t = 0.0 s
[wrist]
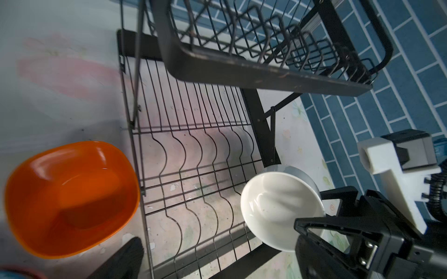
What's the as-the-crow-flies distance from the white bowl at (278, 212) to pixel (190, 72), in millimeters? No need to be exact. 239 mm.
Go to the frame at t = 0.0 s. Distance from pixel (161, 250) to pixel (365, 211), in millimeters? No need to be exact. 287 mm.
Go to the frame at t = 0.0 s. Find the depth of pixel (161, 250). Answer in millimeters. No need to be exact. 254 mm.
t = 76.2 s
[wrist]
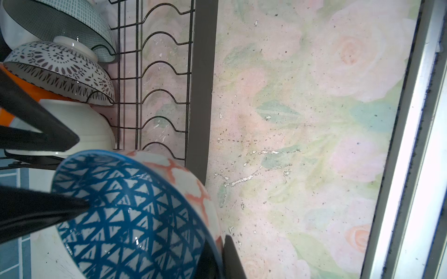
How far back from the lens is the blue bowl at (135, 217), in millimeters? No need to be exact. 132 mm.
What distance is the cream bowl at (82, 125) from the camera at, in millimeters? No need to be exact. 203 mm.
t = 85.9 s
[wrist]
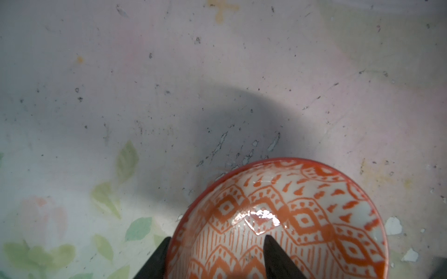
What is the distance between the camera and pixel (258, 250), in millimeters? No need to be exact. 108 mm.
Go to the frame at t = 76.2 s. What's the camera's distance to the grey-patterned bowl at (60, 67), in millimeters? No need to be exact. 187 mm.
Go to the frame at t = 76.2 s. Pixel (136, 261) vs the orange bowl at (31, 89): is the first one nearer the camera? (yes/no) Yes.
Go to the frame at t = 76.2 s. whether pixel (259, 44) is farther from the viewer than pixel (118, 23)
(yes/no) No.
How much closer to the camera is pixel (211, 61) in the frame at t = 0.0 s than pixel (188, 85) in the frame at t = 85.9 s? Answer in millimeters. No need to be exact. 47 mm.
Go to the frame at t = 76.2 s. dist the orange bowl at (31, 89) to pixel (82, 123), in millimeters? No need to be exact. 94 mm.
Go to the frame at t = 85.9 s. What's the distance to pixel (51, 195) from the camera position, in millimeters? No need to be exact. 124 mm.
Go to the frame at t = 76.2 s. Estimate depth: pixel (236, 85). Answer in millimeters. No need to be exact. 204 mm.
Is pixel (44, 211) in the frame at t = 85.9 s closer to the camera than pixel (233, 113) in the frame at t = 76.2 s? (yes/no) Yes.
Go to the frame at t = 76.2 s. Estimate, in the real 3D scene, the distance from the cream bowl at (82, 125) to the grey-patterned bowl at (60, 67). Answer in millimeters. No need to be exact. 66 mm.
